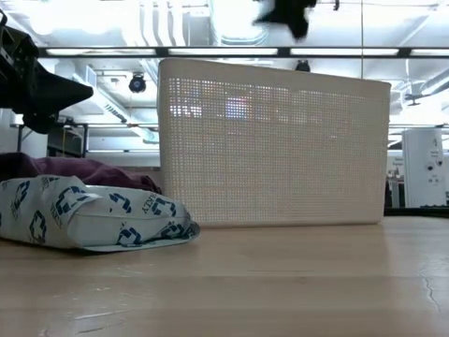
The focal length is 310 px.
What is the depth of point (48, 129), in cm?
47.6
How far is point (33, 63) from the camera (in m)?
0.396
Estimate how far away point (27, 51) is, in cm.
43.4
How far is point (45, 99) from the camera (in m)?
0.402
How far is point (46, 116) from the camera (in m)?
0.439
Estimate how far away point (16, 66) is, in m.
0.391
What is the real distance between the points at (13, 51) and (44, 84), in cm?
5.7
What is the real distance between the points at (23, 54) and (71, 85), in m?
0.084
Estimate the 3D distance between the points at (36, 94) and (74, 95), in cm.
4.5
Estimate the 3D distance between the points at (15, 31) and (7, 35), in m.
0.079
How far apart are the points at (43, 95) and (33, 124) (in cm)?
8.4
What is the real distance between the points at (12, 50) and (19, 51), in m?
0.012
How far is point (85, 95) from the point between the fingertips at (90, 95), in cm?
0.9
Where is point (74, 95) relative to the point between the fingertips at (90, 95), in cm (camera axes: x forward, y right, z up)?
-1.4, -1.5, -0.3
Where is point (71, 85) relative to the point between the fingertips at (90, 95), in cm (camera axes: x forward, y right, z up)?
-1.3, -2.0, 1.0
